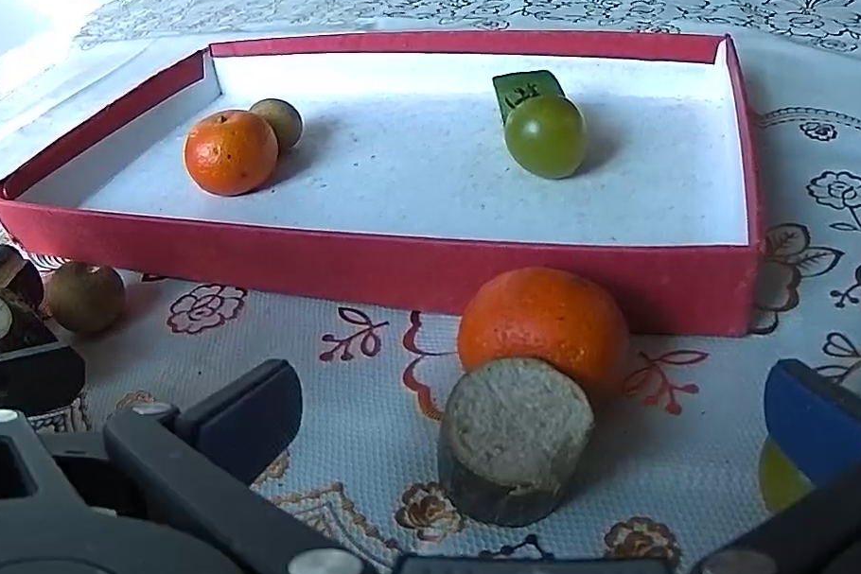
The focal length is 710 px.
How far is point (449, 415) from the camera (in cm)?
14.8
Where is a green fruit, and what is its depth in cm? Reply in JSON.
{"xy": [545, 135], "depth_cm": 27.3}
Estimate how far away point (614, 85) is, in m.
0.356
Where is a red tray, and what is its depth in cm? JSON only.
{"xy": [365, 258], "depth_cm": 21.1}
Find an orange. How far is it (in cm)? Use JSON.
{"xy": [545, 329], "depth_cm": 16.5}
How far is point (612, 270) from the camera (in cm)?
19.4
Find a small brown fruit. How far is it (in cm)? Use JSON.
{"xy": [277, 121], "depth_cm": 31.7}
